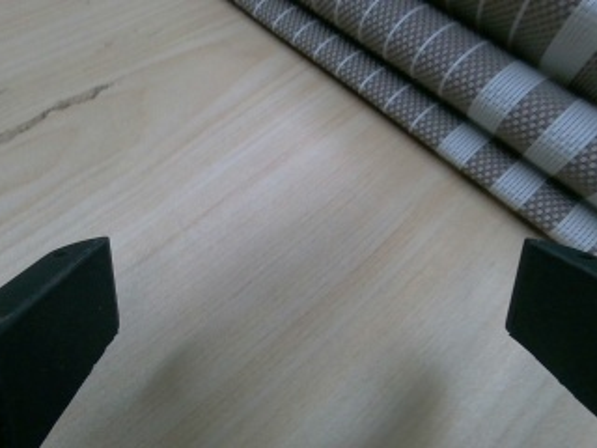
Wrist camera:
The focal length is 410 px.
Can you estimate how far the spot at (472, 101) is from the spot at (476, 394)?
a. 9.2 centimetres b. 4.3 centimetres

a. 9.2 centimetres

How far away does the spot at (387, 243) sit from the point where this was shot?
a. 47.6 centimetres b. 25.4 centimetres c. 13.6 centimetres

c. 13.6 centimetres

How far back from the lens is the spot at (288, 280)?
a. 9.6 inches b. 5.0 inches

b. 5.0 inches

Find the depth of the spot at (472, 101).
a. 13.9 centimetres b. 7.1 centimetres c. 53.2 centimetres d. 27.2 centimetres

a. 13.9 centimetres

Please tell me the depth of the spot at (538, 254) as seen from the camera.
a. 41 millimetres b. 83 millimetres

b. 83 millimetres

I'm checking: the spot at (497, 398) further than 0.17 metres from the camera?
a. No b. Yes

a. No

